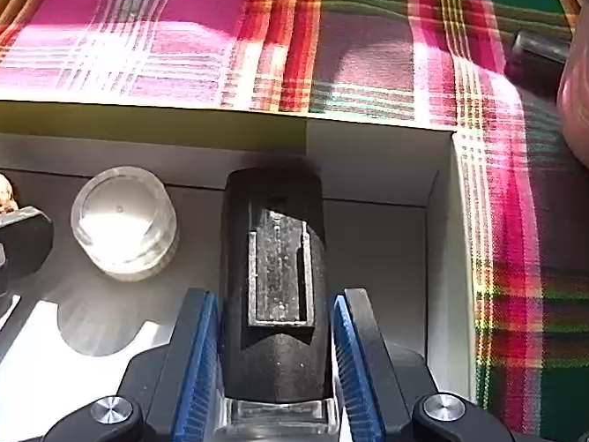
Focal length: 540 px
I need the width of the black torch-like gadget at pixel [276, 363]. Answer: Approximately 2.3 centimeters.
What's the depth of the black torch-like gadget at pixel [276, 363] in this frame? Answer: I'd say 10.7 centimeters.
